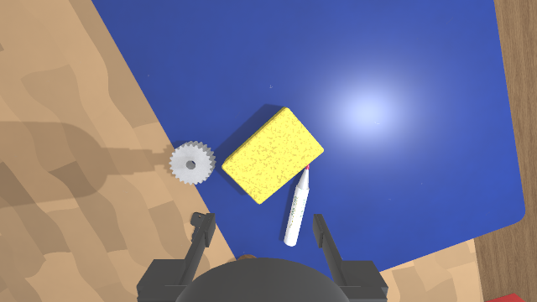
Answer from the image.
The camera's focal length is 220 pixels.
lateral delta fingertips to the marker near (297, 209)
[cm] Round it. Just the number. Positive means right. 4
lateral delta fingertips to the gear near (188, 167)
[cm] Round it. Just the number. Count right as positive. -10
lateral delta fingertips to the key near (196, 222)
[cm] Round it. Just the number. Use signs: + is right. -10
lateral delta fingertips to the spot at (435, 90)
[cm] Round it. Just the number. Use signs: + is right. 22
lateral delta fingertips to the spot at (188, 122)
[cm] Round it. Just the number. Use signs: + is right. -10
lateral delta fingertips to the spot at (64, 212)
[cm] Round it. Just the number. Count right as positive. -30
